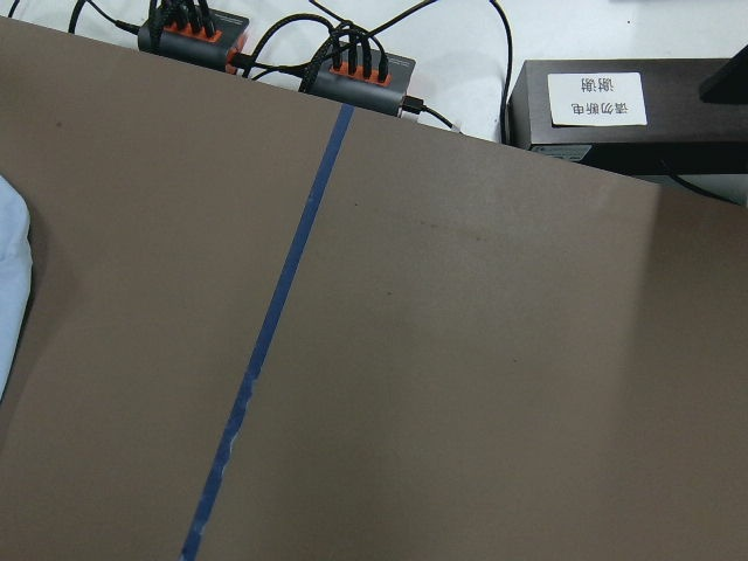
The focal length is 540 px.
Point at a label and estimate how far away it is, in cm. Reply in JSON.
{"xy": [586, 99], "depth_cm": 46.4}
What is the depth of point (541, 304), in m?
0.39
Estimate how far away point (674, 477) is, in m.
0.36
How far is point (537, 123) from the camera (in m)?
0.46
